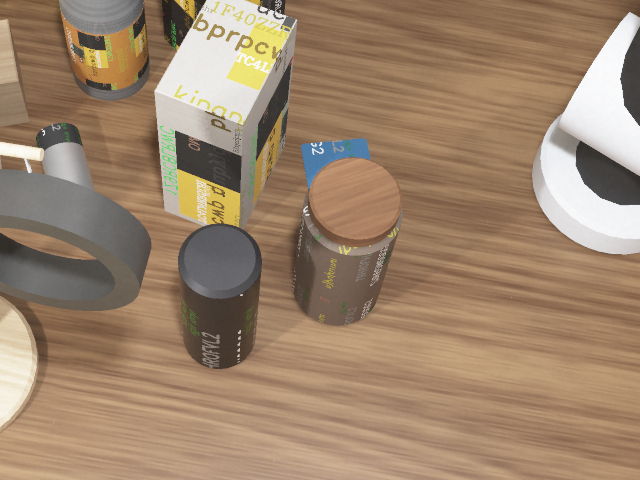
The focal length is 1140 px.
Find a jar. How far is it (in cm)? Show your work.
Location: (346, 240)
Opposite edges: (299, 234), (393, 248)
Size in the image = sqrt((393 - 299)^2 + (248 - 234)^2) = 95 px
True size: about 6.4 cm
Distance from the camera = focal length * true size / size in the image = 1140 * 6.4 / 95 = 76.8 cm
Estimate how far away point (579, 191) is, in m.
0.878
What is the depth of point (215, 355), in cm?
79.8
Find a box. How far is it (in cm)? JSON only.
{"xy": [224, 111], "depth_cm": 73.0}
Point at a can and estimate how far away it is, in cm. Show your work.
Location: (219, 294)
Opposite edges: (180, 296), (258, 296)
Size in the image = 258 - 180 = 78 px
True size: about 5.0 cm
Distance from the camera = focal length * true size / size in the image = 1140 * 5.0 / 78 = 73.1 cm
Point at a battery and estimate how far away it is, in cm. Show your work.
Location: (64, 154)
Opposite edges: (43, 165), (84, 154)
Size in the image = sqrt((84 - 43)^2 + (165 - 154)^2) = 42 px
True size: about 3.1 cm
Distance from the camera = focal length * true size / size in the image = 1140 * 3.1 / 42 = 84.1 cm
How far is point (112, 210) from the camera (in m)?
0.533
